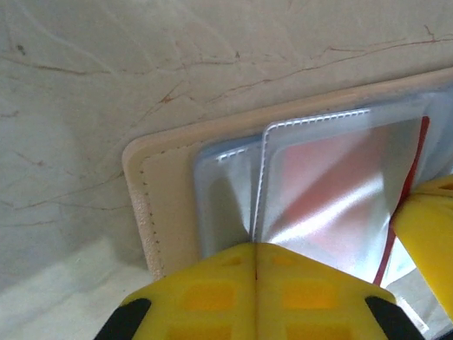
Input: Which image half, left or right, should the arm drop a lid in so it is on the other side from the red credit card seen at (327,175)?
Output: left
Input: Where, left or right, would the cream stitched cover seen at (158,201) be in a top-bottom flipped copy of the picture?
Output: left
